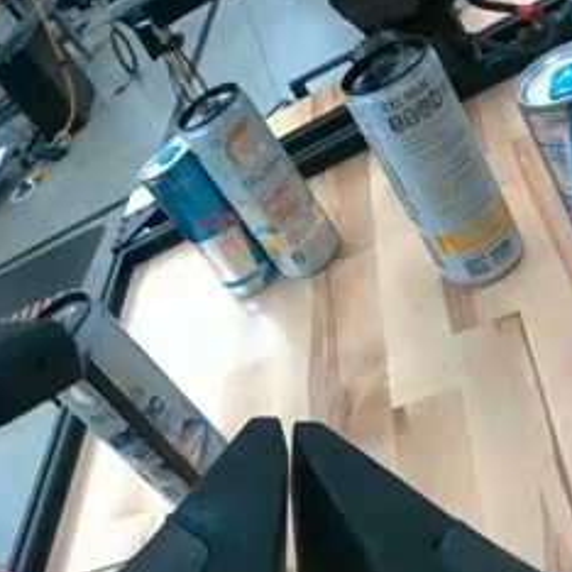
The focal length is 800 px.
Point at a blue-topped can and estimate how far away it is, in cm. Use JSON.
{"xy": [189, 196], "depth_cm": 61.4}
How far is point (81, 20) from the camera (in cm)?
519.8
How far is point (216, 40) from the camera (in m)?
3.491
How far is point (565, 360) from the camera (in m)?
0.434
